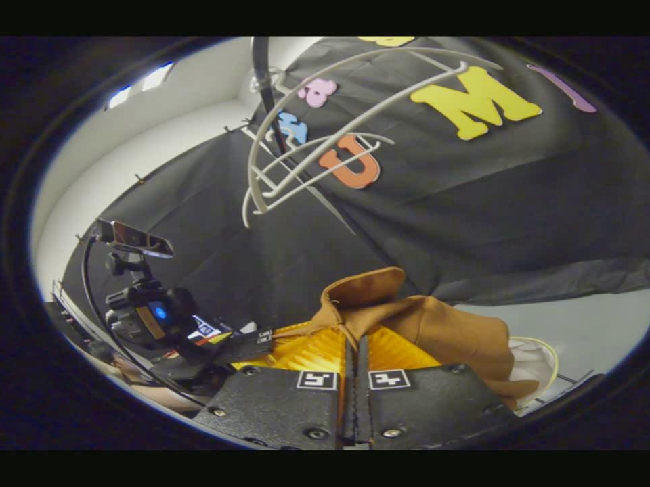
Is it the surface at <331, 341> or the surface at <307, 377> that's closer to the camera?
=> The surface at <307, 377>
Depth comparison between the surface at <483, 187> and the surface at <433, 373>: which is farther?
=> The surface at <483, 187>
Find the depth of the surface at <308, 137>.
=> 992mm
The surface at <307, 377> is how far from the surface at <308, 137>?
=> 1188mm
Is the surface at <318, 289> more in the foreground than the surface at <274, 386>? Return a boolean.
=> False
